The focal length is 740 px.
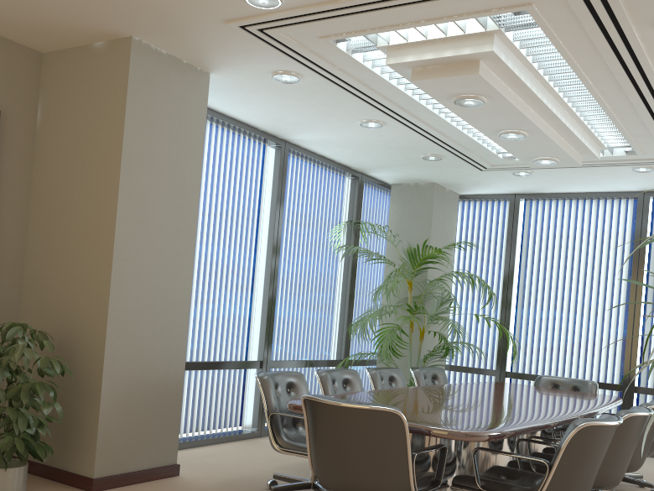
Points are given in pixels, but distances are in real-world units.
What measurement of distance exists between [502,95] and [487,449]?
7.73 feet

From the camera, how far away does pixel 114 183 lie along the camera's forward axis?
195 inches

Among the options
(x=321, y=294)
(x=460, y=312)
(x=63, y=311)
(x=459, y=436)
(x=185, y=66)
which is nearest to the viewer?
(x=459, y=436)

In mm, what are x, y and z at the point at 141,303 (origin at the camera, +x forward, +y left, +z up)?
(5104, 1294, -403)

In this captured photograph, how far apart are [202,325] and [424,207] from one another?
144 inches

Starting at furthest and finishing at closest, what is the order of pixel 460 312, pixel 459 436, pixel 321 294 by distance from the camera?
pixel 460 312
pixel 321 294
pixel 459 436

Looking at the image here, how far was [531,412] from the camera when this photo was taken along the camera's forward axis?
16.5 feet

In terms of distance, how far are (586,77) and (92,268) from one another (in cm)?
357

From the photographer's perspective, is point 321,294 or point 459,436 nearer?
point 459,436

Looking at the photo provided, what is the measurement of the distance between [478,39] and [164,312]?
9.15 feet

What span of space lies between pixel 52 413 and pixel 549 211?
6.67 metres

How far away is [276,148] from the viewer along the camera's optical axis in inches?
301

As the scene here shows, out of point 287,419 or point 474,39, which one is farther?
point 287,419

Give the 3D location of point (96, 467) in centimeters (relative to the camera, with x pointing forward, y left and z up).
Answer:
(477, 153, -147)

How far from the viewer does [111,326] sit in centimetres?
488

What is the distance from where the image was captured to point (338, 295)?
892 cm

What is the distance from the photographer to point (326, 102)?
6.22 m

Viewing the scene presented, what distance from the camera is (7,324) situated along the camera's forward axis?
4.51 metres

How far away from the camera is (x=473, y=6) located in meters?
4.18

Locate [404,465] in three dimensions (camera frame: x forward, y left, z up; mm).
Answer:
(3820, -409, -1155)

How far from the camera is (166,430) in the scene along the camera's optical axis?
5.32 metres

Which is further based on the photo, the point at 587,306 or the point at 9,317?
the point at 587,306

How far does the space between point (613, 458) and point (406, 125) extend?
11.0 ft
